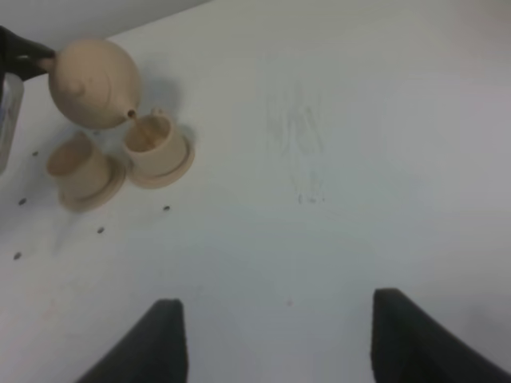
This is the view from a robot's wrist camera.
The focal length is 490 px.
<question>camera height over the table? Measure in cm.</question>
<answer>39.0cm</answer>
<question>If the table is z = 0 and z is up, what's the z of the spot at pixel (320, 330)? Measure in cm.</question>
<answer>0.0cm</answer>
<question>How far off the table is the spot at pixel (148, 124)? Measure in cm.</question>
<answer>5.4cm</answer>
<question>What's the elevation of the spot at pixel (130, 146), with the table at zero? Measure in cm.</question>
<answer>5.2cm</answer>
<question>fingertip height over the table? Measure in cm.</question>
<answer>28.0cm</answer>
